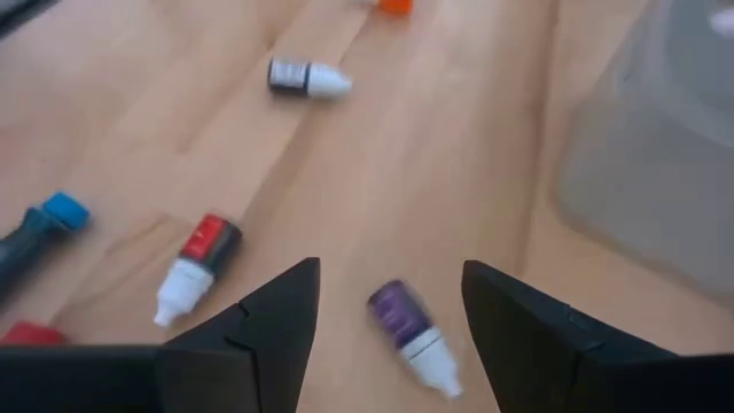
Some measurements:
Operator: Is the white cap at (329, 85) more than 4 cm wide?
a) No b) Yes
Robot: a) No
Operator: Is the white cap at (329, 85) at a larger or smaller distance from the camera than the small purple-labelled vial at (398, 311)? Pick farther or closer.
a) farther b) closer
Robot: a) farther
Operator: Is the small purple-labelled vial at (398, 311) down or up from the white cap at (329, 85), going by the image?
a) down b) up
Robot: a) down
